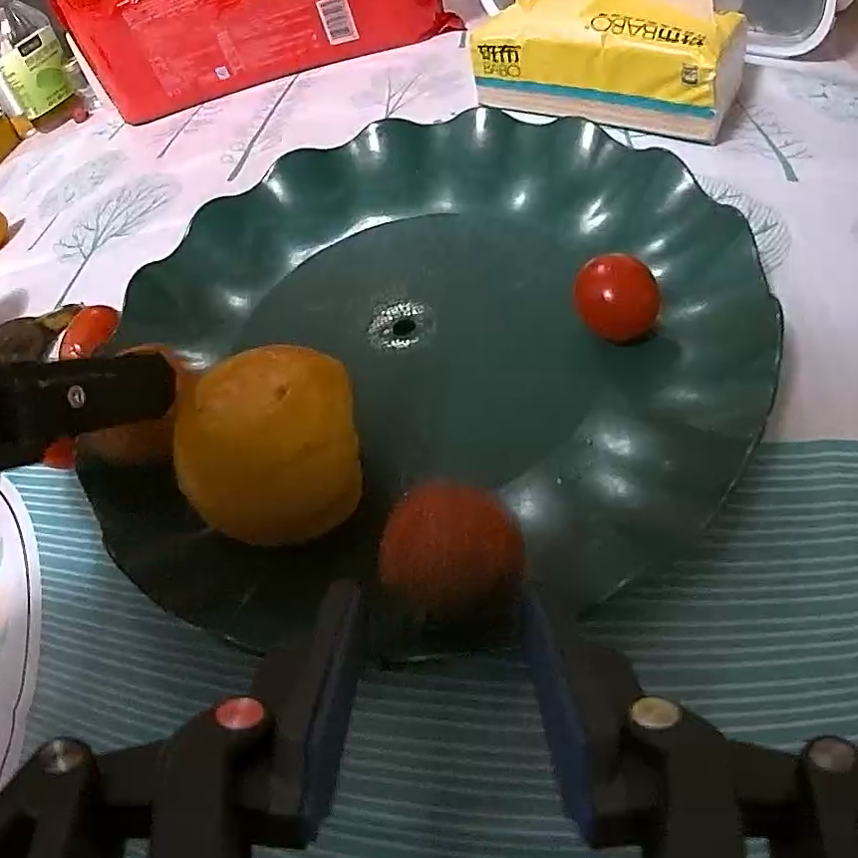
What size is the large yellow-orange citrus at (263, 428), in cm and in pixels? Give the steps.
Real span ≈ 5.1 cm
Endpoints: (253, 350), (278, 545)
Span in the image = √((278 − 253)² + (545 − 350)²) = 197 px
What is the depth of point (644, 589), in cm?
15.1
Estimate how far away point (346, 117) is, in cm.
33.8
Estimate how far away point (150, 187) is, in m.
0.344
